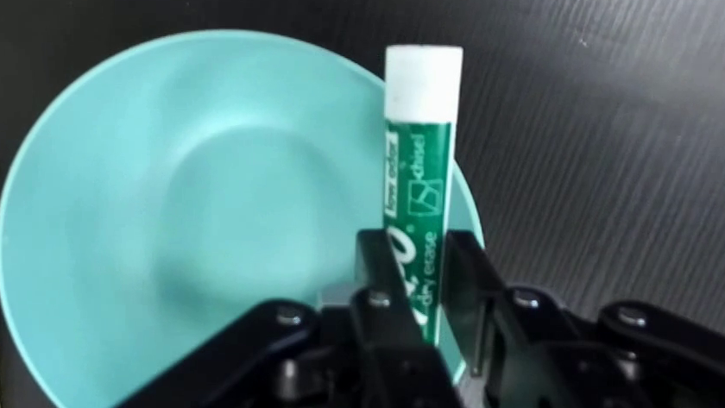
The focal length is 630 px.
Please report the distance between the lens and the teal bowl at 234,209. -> 289 millimeters
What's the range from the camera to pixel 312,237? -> 292 millimeters
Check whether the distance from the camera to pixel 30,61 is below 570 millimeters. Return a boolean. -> true
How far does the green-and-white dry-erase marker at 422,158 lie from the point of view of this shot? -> 162 millimeters
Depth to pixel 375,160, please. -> 273 millimeters
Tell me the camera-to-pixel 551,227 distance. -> 287 millimeters
